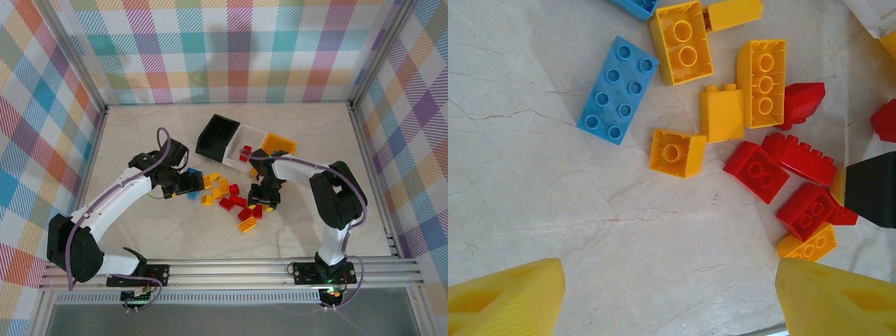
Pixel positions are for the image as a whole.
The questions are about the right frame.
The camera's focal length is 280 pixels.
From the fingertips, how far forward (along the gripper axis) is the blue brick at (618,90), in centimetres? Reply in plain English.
The gripper's remaining advance to be level with the blue brick at (618,90) is 11.5 cm.

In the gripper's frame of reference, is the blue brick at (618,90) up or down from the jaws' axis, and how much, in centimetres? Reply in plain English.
In the gripper's frame, the blue brick at (618,90) sits relative to its pointing line, up or down, at 4.0 cm up.

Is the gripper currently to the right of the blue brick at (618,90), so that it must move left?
yep

